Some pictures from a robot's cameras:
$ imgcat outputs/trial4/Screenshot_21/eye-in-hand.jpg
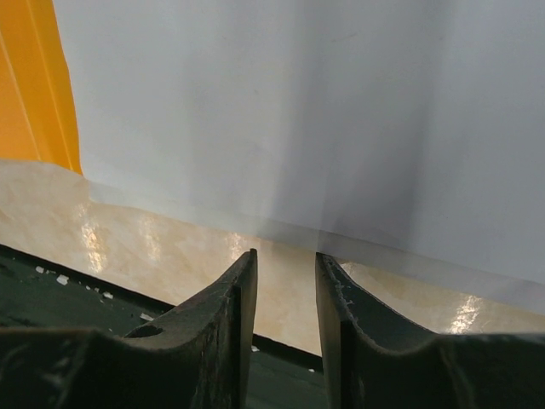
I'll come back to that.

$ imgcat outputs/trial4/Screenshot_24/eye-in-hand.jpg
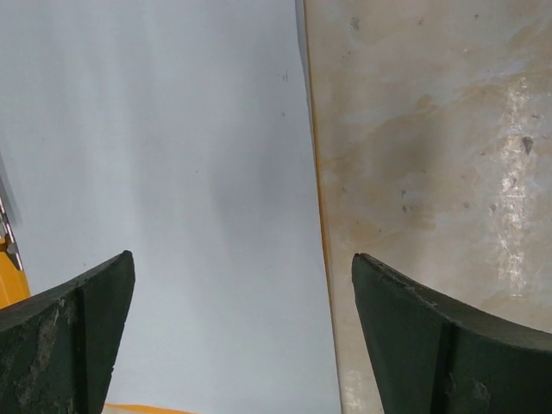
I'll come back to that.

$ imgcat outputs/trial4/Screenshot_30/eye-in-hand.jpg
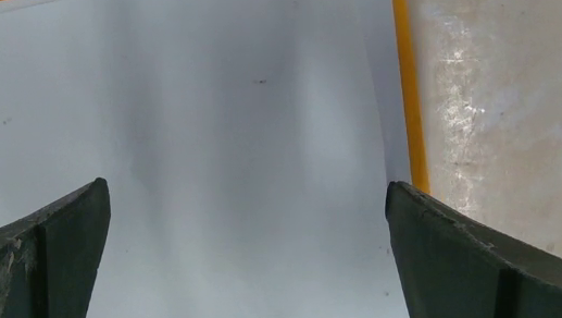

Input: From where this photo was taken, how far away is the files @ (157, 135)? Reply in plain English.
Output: The scene depth at the files @ (157, 135) is 15.9 cm.
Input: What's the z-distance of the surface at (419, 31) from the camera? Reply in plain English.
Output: The estimated depth of the surface at (419, 31) from the camera is 14.3 cm.
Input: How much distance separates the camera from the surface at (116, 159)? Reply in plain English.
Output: The camera sees the surface at (116, 159) at a depth of 16.3 cm.
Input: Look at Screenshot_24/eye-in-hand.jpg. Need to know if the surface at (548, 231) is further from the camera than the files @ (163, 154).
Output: No
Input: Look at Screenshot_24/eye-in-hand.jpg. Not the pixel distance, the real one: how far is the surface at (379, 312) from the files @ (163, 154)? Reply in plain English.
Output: The distance separating the surface at (379, 312) and the files @ (163, 154) is roughly 14.1 cm.
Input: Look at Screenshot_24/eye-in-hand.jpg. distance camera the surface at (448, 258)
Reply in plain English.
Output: The picture puts the surface at (448, 258) at a depth of 17.3 cm.
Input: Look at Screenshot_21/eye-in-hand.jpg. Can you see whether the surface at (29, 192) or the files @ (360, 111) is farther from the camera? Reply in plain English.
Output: Between the surface at (29, 192) and the files @ (360, 111), the object deeper in the scene is the surface at (29, 192).
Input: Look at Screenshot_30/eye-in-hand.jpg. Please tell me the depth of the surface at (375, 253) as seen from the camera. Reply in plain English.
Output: The distance from the camera to the surface at (375, 253) is 16.5 cm.
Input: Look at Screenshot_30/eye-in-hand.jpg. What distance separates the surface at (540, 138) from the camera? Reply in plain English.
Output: From where the picture was taken, the surface at (540, 138) is about 14.9 cm away.
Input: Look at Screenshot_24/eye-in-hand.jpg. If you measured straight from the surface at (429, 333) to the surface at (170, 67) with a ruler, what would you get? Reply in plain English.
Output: The real-world distance between the surface at (429, 333) and the surface at (170, 67) is approximately 16.8 cm.
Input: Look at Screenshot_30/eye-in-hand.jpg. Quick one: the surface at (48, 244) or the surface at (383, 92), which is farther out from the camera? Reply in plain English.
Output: Of the surface at (383, 92) and the surface at (48, 244), the more distant from the viewpoint is the surface at (383, 92).
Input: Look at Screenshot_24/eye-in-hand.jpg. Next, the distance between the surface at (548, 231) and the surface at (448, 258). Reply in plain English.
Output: The segment joining the surface at (548, 231) and the surface at (448, 258) has a length of 3.9 cm.
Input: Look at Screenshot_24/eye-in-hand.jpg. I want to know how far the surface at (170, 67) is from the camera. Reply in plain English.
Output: The picture puts the surface at (170, 67) at a depth of 18.8 cm.
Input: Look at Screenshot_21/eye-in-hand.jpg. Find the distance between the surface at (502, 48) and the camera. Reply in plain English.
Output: Seen from the camera, the surface at (502, 48) lies at a depth of 9.1 cm.
